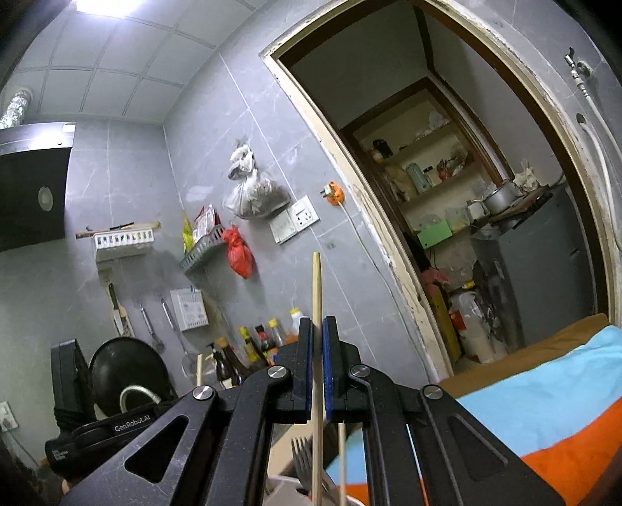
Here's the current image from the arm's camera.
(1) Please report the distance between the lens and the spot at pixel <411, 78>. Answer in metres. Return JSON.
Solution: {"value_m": 1.421}
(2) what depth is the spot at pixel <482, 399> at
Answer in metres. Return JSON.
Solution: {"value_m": 0.252}
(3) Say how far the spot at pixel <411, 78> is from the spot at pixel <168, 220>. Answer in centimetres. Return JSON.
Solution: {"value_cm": 205.3}
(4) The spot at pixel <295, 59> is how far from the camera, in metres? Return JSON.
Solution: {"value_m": 0.786}
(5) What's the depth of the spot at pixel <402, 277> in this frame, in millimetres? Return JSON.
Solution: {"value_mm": 632}
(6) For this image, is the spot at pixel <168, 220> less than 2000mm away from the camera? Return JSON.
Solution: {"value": true}
